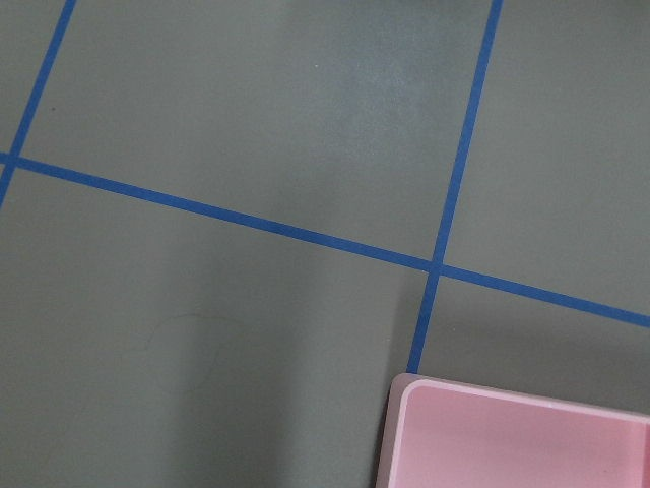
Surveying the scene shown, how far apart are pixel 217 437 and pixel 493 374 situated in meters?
0.25

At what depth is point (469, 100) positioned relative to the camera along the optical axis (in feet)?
1.47

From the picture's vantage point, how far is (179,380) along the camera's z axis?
0.41 m

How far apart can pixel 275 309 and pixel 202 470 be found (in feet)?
0.49

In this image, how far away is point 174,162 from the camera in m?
0.44

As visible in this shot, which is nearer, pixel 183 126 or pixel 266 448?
pixel 266 448

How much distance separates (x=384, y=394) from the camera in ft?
1.35

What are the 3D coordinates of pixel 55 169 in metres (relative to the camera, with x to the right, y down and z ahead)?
(-0.251, -0.068, 0.434)

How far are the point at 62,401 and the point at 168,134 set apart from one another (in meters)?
0.25

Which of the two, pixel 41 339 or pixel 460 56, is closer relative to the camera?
pixel 41 339

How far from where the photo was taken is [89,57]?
0.45 m

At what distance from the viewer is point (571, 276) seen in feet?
1.40

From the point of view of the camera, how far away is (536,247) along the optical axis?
43.0 centimetres

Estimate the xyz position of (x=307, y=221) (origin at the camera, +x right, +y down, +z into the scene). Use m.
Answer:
(-0.017, -0.020, 0.430)

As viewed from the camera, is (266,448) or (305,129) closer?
(266,448)

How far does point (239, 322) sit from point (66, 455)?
0.18m

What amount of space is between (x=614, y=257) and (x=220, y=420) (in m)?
0.38

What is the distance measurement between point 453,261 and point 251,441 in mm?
238

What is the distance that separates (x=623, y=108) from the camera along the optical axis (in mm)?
449

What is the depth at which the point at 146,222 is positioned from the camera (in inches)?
16.85

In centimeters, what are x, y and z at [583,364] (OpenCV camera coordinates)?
(22.8, 10.8, 41.7)
